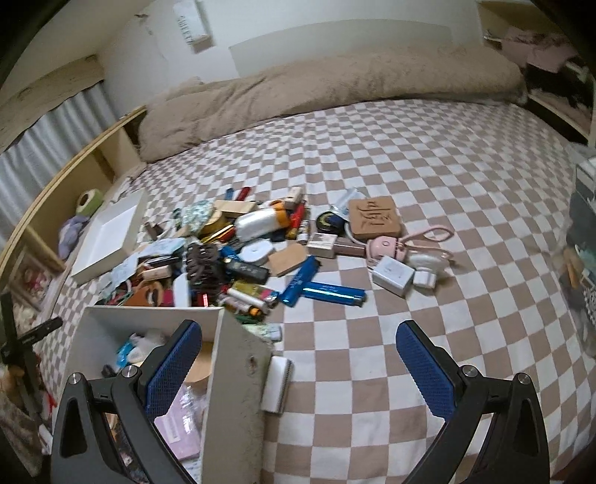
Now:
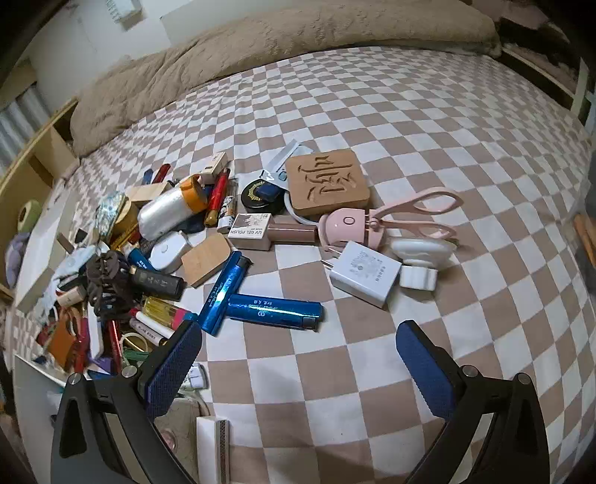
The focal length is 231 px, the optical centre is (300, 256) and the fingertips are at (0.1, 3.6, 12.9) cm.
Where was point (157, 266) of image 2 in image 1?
[247, 260]
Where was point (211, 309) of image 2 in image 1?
[291, 290]
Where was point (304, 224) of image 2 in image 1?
[357, 244]
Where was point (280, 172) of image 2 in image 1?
[344, 208]
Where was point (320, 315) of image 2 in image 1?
[363, 298]
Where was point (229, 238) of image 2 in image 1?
[307, 247]
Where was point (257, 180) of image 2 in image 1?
[327, 212]
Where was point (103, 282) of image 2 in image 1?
[206, 262]
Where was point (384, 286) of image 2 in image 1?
[403, 281]
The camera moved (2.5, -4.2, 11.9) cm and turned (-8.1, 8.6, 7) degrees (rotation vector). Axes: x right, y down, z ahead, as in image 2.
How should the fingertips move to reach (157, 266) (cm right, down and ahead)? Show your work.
Same point in image 1: (247, 260)
Lens distortion: too large to triangulate
Depth: about 22.7 cm
Right of the camera: about -16.3 cm
Down from the camera: about 1.2 cm
Offset = (right, down, depth) - fingertips = (-16.3, 1.2, 22.7) - (0.1, 3.6, 12.9) = (-16.4, -2.4, 9.8) cm
Would the fingertips close on that exact spot? no
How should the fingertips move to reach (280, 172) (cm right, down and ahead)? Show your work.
Same point in image 1: (344, 208)
Lens distortion: too large to triangulate
Depth: about 23.3 cm
Right of the camera: about -2.1 cm
Down from the camera: about -8.9 cm
Offset = (right, down, depth) - fingertips = (-2.1, -8.9, 23.3) - (0.1, 3.6, 12.9) = (-2.2, -12.5, 10.4) cm
Would the fingertips close on that exact spot? no
